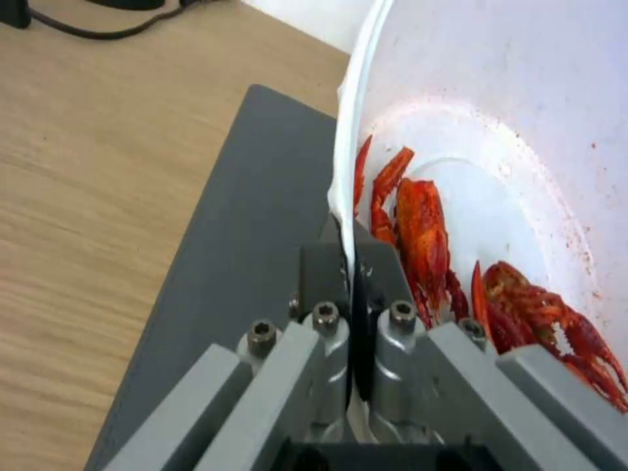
Give me the range from the camera to point (500,185).
Close to 216 millimeters.
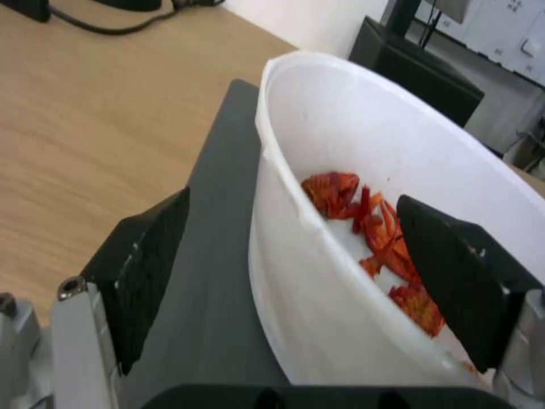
Give me the range from the camera to point (449,283).
Close to 95 millimeters.
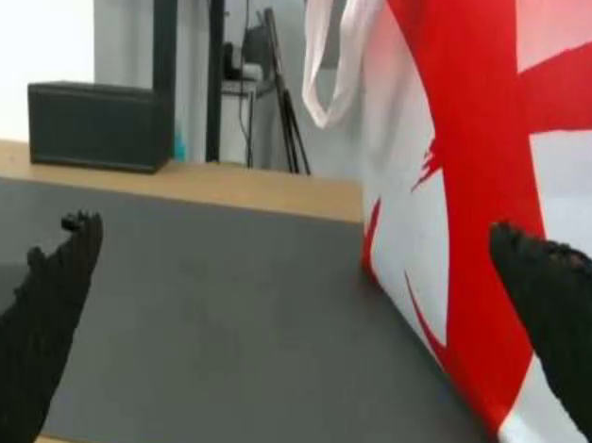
Give me the range from the camera to point (85,388).
Close to 284 millimeters.
